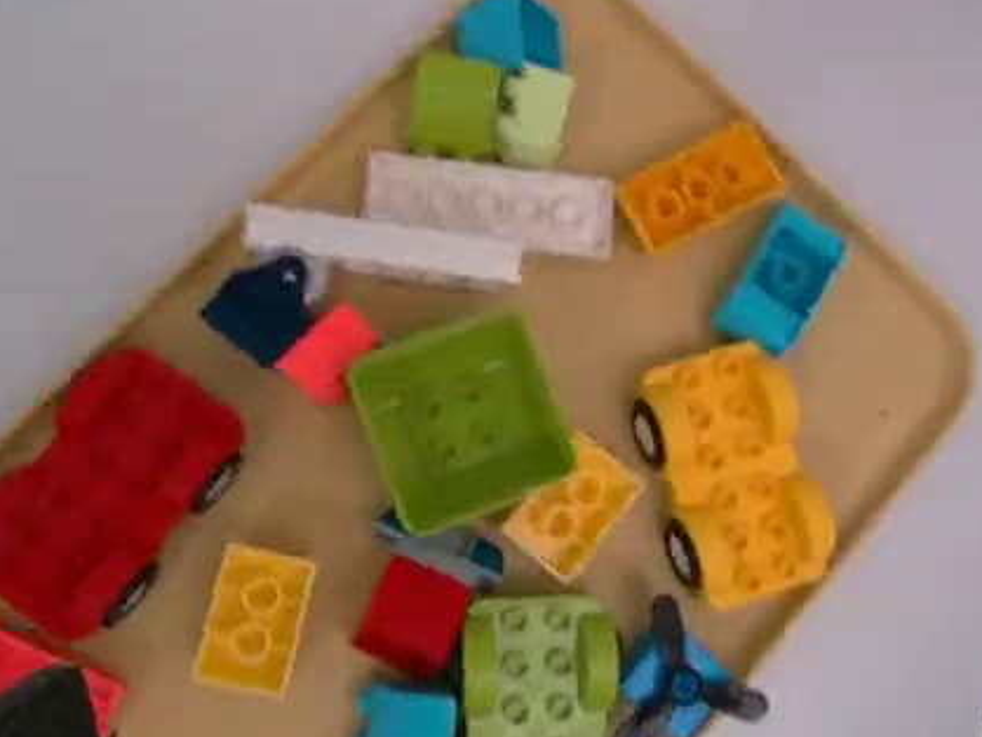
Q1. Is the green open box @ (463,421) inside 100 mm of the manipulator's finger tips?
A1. No.

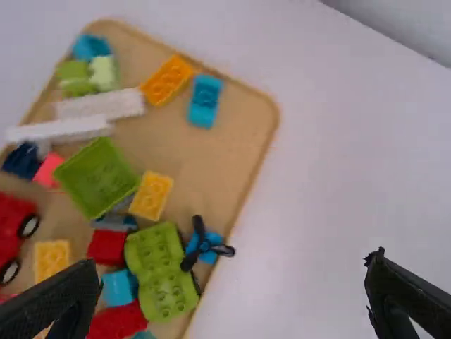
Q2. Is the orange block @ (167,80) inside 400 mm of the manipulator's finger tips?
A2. Yes.

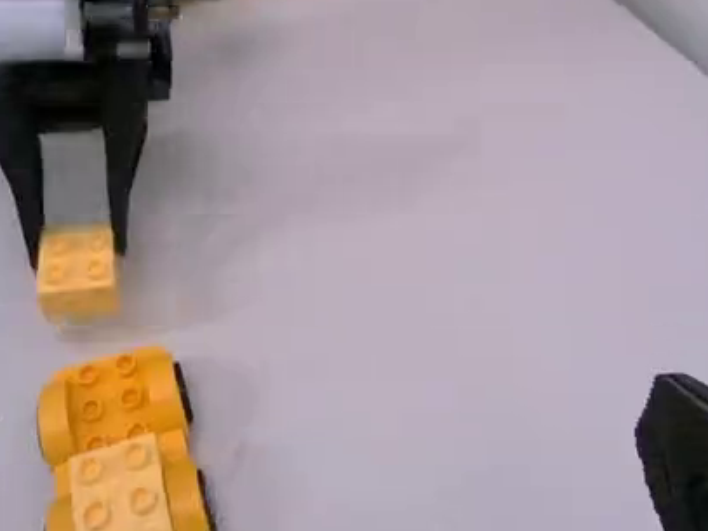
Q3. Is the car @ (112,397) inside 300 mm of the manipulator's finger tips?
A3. Yes.

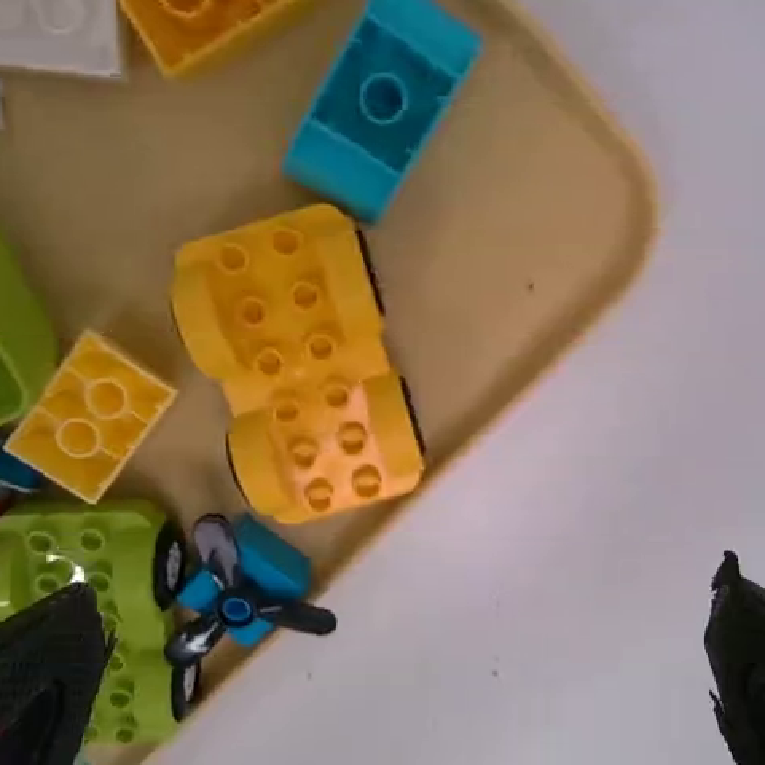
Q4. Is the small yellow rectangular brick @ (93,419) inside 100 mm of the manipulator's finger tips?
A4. No.

